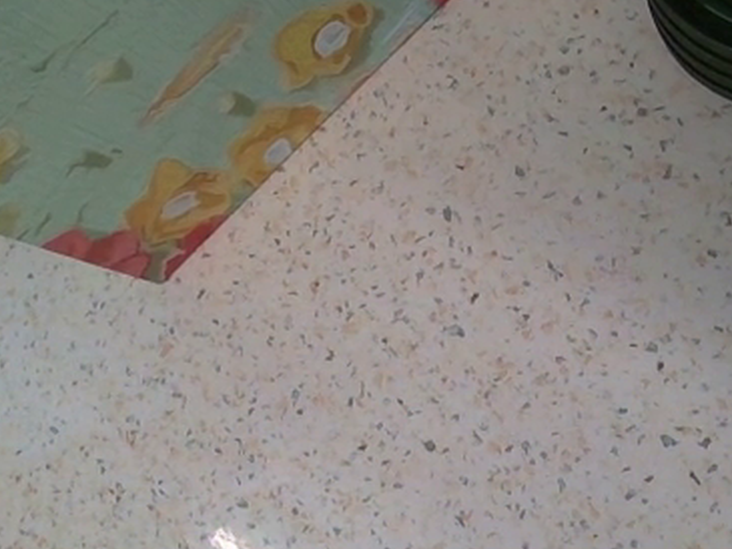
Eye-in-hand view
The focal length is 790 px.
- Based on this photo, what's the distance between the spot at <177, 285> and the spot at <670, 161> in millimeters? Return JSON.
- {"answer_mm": 177}
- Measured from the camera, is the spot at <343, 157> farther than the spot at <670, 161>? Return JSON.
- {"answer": true}
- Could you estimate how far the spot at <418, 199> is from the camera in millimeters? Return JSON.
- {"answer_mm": 261}
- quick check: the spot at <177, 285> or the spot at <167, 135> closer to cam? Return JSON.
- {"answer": "spot at <167, 135>"}
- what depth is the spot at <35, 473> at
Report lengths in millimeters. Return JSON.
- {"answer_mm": 306}
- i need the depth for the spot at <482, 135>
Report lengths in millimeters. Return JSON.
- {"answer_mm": 256}
